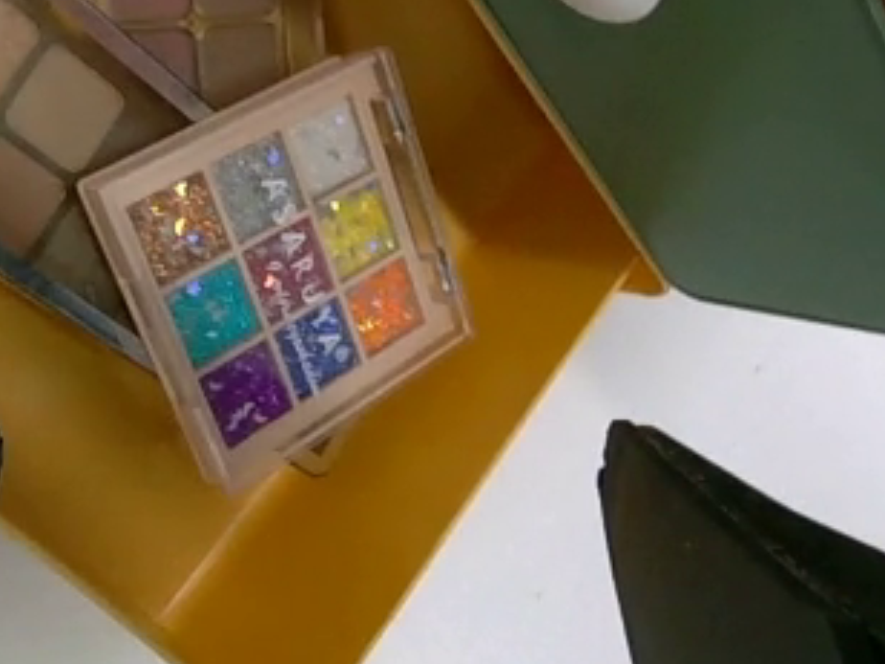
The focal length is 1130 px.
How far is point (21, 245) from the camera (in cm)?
21.5
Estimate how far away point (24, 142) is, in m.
0.211
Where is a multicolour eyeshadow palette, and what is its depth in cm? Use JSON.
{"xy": [274, 240], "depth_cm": 23.1}
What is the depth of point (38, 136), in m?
0.213
